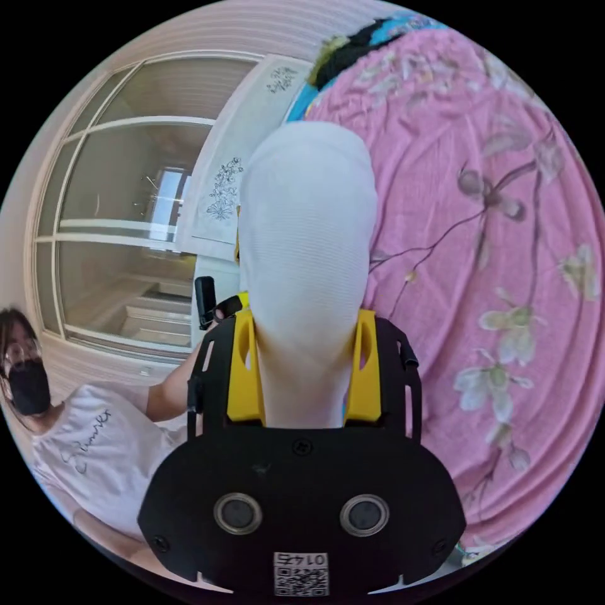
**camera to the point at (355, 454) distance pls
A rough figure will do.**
Looks like 4 cm.

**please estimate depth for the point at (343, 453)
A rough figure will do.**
Looks like 4 cm.

